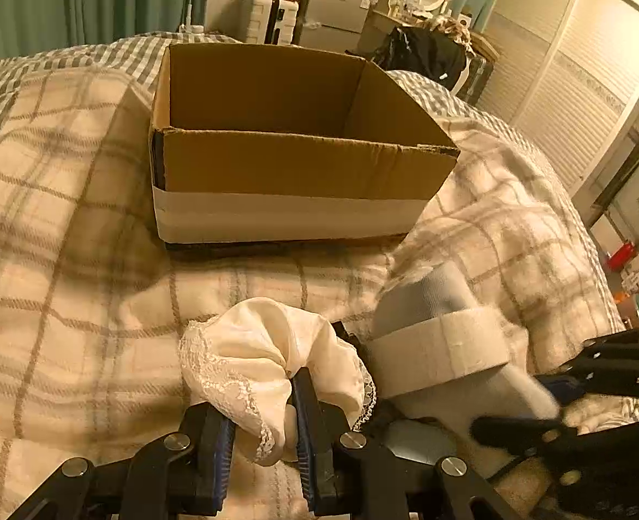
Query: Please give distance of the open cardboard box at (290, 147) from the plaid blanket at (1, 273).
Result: They're about 190 millimeters apart.
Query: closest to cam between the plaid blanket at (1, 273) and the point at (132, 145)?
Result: Closer: the plaid blanket at (1, 273)
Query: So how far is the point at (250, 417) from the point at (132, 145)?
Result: It comes to 242 millimeters.
